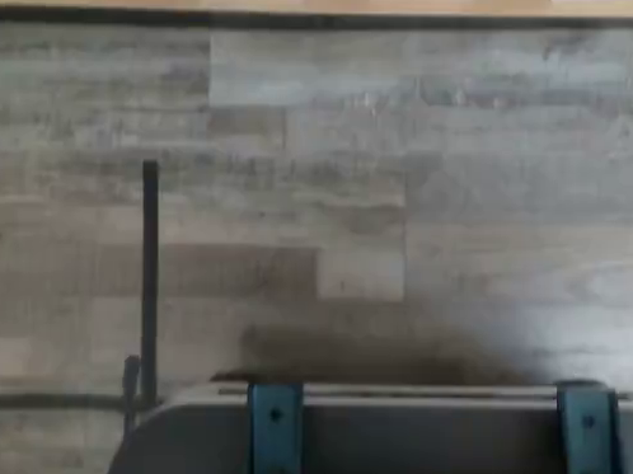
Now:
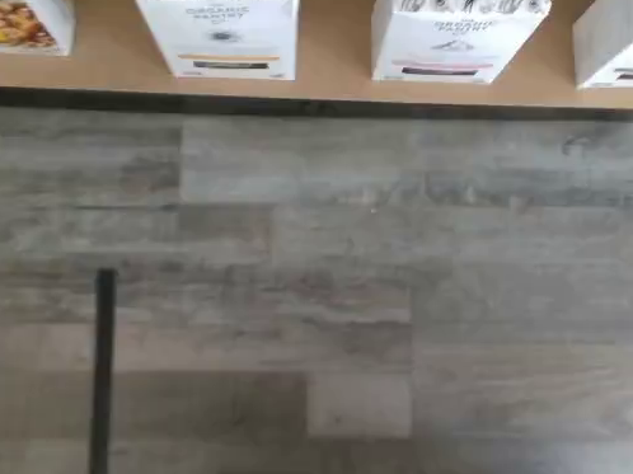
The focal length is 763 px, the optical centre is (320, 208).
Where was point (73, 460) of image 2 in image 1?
[127, 314]
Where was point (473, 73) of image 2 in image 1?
out of view
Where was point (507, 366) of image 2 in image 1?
[487, 243]
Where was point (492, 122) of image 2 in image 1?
[481, 32]
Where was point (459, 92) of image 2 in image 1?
[446, 4]
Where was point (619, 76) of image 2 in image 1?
out of view
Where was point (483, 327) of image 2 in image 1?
[467, 210]
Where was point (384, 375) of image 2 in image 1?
[381, 250]
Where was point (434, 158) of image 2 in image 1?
[428, 64]
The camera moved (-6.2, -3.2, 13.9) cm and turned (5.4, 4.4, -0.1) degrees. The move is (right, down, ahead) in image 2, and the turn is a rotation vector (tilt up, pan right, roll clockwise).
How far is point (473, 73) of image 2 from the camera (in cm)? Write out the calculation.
In image 1: out of view, so can't triangulate
Depth by eye ≈ 72.2 cm
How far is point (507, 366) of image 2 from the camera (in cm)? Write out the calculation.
In image 1: (487, 243)
Lens distortion: small
Without the rotation = (487, 243) rotated by (-5.4, -4.4, 0.1) degrees = (428, 315)
Parallax in x = 428 - 507 = -79 px
Pixels from centre = 428 - 320 = 108 px
Depth = (focal length * move right - pixels from centre * move ahead) / parallax = (763 * (-6.2) - 108 * 13.9) / (-79) = (-4730.6 - 1501.2) / (-79) = -6231.8 / (-79) = 78.9 cm
